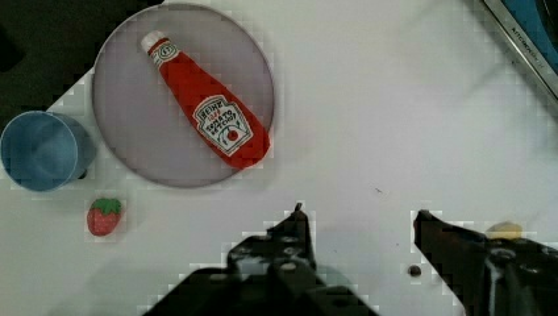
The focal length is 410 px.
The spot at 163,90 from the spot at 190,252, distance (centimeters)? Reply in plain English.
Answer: Straight-line distance, the spot at 163,90 to the spot at 190,252: 22.6 cm.
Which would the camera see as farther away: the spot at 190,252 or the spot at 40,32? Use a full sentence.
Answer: Comparing the spot at 40,32 and the spot at 190,252, the more distant object is the spot at 40,32.
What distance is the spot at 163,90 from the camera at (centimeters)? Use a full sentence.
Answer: The camera is separated from the spot at 163,90 by 56.2 cm.
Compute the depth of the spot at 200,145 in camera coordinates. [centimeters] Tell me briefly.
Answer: The spot at 200,145 is at a depth of 56.3 cm.
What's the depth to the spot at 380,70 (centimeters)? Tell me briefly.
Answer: The spot at 380,70 sits 57.8 cm from the camera.
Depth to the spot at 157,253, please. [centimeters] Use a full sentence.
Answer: From the lens, the spot at 157,253 is about 55.6 cm away.
